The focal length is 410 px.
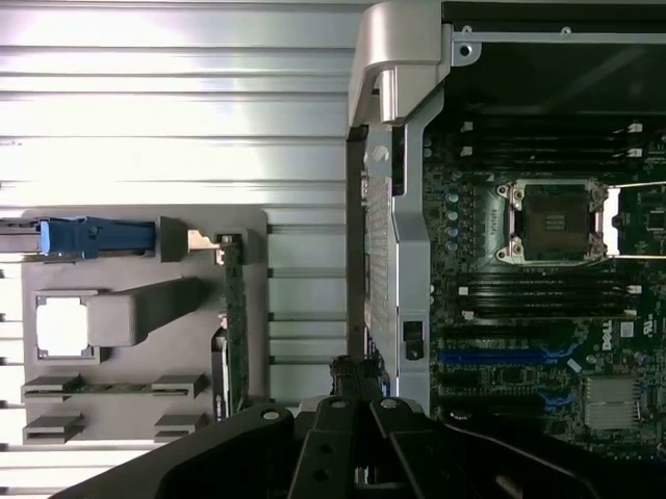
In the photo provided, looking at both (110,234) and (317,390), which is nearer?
(110,234)

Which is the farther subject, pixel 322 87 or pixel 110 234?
pixel 322 87

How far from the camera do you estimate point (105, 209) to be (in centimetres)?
36.5

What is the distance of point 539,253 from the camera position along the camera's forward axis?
352mm

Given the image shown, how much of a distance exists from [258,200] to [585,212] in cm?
28.6

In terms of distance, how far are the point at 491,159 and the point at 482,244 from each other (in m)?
0.073

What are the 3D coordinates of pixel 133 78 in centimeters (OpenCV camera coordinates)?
(-17.8, -15.8, 36.4)

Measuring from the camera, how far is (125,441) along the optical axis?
0.372 metres

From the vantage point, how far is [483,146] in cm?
34.5

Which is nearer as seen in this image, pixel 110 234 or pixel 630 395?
pixel 110 234

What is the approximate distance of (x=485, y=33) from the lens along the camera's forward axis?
0.201 metres

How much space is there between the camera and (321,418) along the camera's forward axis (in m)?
0.100

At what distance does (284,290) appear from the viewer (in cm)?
37.1

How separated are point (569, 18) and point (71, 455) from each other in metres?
0.501

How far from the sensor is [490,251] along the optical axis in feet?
1.156

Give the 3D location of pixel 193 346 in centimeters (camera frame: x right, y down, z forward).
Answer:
(-12.4, 8.3, 36.6)

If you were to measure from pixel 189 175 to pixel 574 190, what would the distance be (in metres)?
0.338

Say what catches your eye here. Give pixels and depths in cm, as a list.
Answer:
- gpu (235, 321): 30.5 cm
